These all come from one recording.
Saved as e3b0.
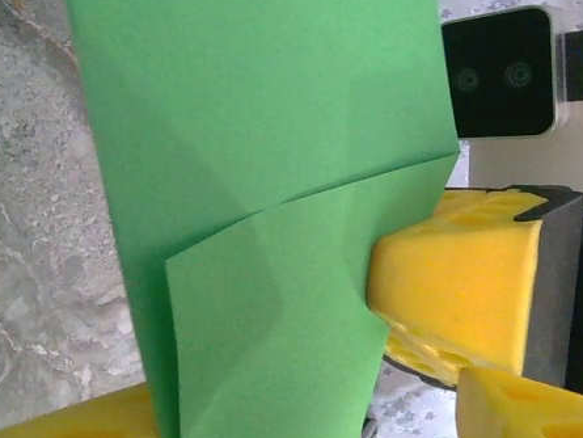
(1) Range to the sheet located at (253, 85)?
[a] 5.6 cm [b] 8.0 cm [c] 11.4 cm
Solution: b
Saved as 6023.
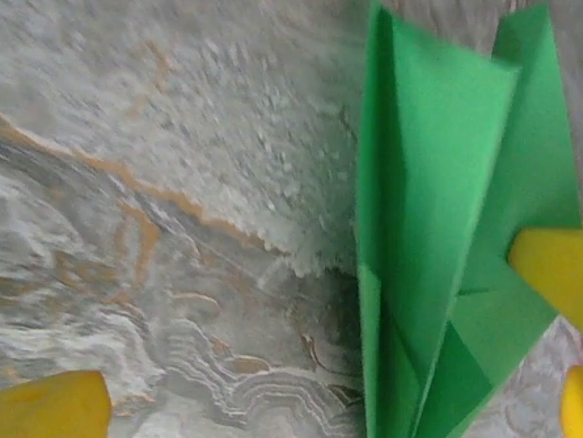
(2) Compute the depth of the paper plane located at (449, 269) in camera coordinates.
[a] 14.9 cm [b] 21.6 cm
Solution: a
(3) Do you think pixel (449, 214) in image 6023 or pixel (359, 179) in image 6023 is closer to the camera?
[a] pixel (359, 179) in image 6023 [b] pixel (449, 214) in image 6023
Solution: b
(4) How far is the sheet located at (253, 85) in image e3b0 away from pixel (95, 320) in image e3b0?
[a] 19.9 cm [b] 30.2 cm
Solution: a
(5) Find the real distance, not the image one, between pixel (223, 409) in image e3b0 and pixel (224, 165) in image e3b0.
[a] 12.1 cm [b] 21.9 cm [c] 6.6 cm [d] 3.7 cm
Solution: d
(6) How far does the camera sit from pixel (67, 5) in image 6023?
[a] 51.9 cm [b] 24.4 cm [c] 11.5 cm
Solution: c
